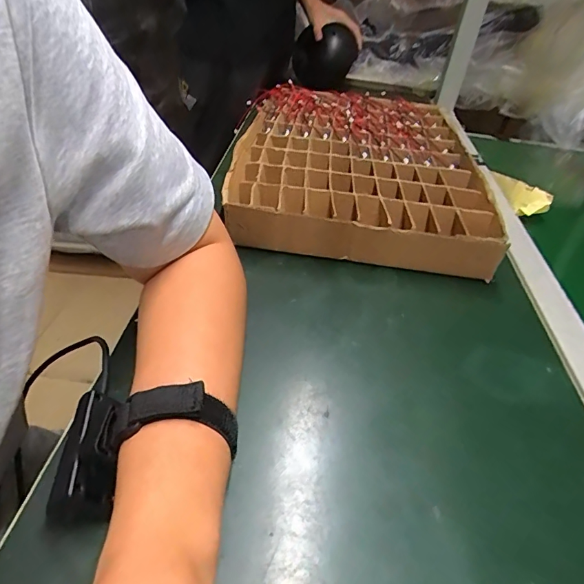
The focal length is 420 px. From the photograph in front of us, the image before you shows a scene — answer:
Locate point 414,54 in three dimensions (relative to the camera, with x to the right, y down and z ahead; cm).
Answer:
(28.7, -55.8, 99.3)

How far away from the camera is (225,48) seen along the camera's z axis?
2.669 feet

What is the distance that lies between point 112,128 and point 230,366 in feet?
0.54

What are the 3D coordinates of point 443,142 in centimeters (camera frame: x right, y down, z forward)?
(21.8, -21.6, 61.0)

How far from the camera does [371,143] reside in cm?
60.5

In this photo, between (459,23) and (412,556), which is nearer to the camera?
(412,556)

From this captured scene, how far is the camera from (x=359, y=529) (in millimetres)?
264

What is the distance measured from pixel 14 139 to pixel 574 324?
47.0cm

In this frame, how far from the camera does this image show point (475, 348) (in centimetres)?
38.7

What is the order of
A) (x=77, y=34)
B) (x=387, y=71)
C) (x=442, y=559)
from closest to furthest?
1. (x=77, y=34)
2. (x=442, y=559)
3. (x=387, y=71)

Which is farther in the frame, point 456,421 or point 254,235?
point 254,235

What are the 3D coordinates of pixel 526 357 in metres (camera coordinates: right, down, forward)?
(0.214, 0.060, 0.386)

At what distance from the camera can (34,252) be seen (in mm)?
236

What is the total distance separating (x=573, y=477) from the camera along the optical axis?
0.967 ft

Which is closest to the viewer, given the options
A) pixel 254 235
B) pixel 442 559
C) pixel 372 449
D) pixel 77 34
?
pixel 77 34

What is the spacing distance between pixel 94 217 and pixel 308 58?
0.81 m

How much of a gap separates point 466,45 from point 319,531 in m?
0.89

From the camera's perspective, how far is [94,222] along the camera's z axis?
267 millimetres

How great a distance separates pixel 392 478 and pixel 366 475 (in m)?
0.02

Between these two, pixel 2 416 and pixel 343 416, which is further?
pixel 343 416

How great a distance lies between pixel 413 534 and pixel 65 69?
0.34m

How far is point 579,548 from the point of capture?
263 millimetres

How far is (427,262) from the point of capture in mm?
458
